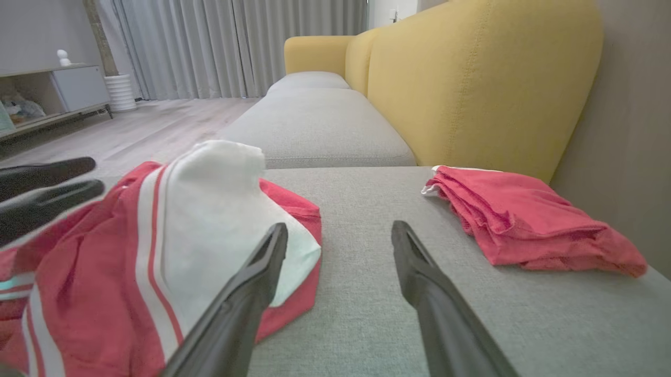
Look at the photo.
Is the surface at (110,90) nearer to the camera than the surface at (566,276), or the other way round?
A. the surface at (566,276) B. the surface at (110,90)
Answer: A.
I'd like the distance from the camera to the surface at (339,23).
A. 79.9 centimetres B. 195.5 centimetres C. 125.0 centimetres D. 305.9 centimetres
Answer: D.
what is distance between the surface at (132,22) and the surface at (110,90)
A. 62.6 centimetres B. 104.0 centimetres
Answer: B.
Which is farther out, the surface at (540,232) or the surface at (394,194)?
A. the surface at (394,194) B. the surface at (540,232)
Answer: A.
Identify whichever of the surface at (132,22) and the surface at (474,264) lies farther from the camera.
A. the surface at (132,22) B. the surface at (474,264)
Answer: A.
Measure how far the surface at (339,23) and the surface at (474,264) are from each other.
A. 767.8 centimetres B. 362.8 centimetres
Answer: B.
